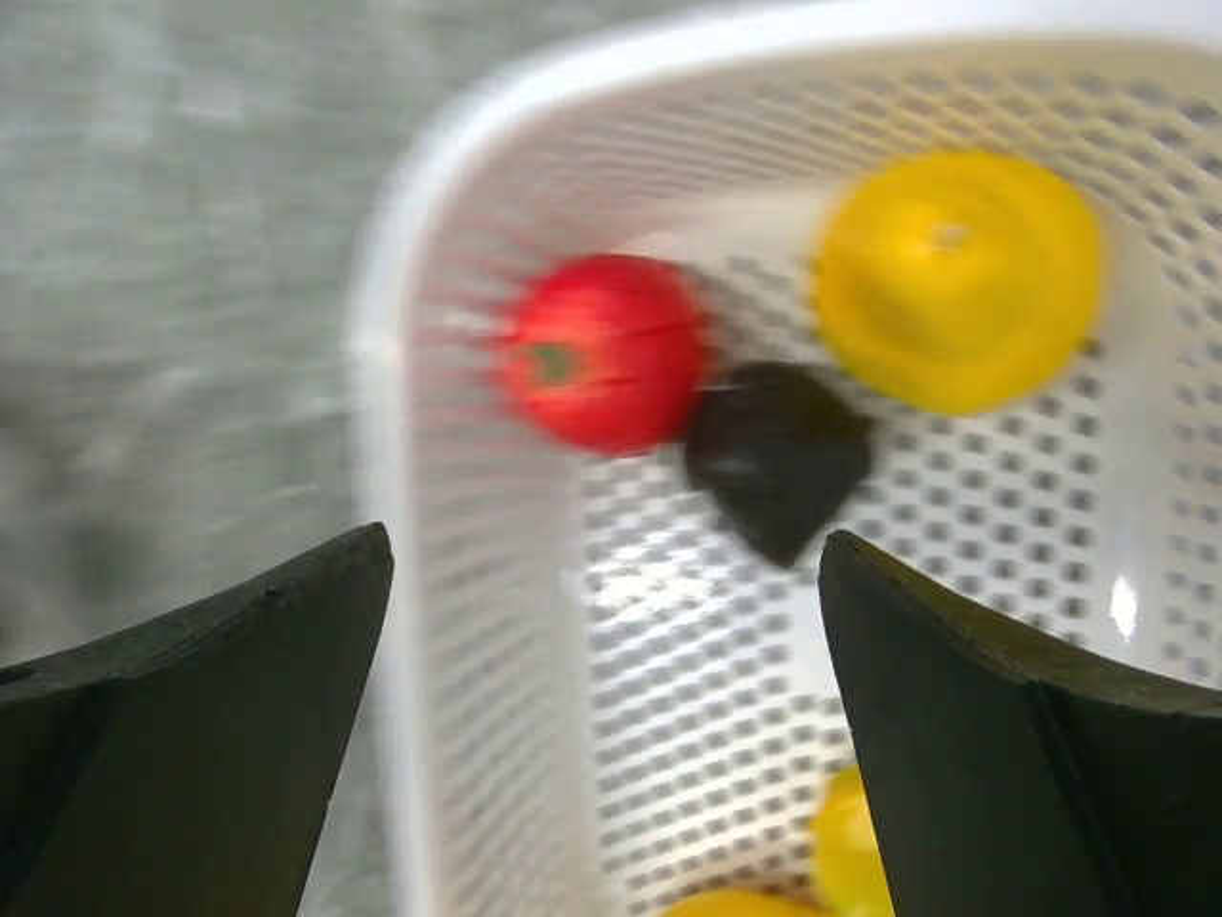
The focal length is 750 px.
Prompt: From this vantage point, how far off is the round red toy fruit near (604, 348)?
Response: 20.6 cm.

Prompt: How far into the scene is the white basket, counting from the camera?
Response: 29.1 cm.

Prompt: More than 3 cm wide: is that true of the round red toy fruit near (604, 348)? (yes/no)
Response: Yes.

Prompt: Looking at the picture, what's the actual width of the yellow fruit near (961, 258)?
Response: 7.1 cm.

